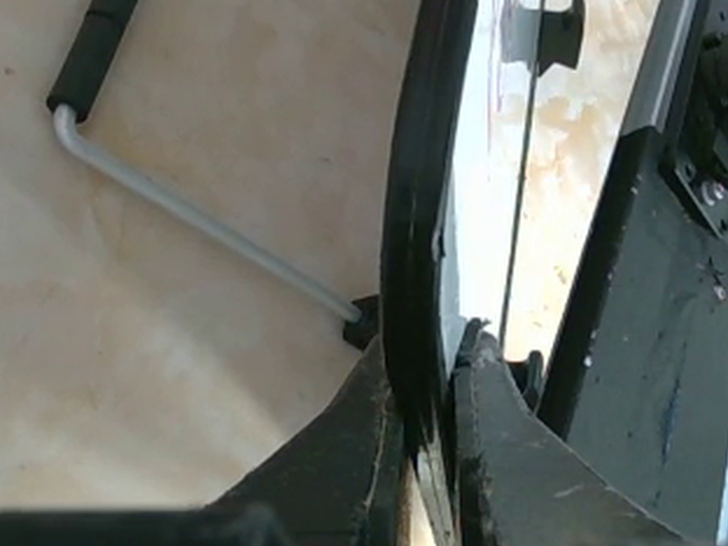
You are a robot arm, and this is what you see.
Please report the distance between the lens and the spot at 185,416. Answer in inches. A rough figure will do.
9
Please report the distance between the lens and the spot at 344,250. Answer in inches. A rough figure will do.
11
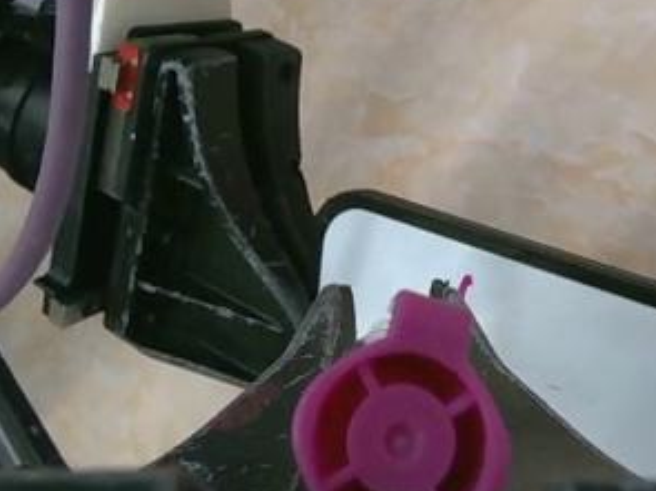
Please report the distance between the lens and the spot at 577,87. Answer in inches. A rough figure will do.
16
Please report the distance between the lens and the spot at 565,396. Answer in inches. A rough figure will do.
9
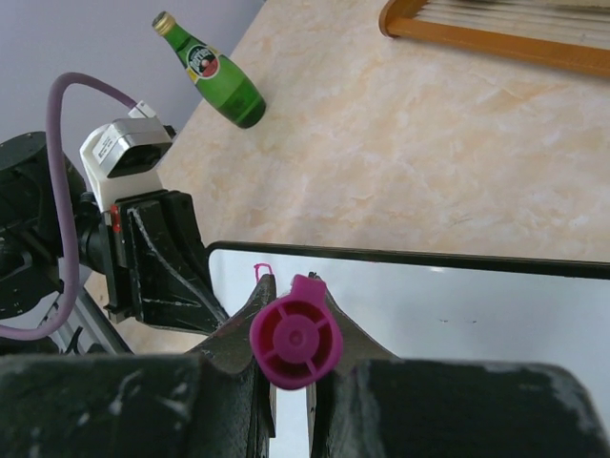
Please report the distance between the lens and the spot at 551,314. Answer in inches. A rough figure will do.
6
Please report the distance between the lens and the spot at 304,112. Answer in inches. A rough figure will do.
21
